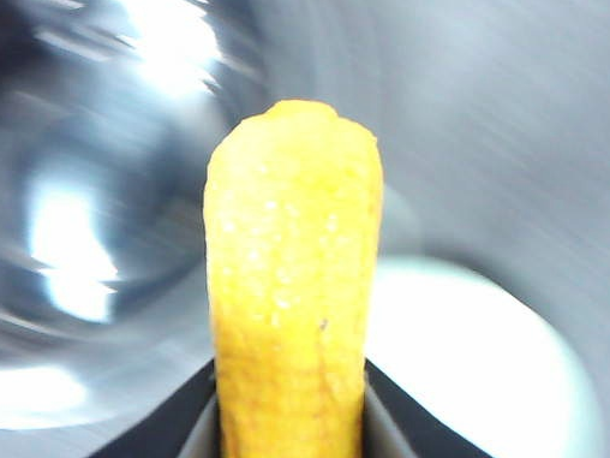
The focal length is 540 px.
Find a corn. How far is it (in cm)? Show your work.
Location: (292, 326)
Edge pixels: (213, 327), (366, 327)
Size in pixels = 366 − 213 = 153 px
Physical size ≈ 3.1 cm
Depth = focal length × physical size ÷ size in pixels = 540 × 3.1 ÷ 153 = 10.9 cm
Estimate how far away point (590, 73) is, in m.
0.357
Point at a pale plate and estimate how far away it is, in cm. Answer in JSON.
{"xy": [496, 364], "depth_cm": 34.0}
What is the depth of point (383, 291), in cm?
33.0
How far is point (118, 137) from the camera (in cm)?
30.1
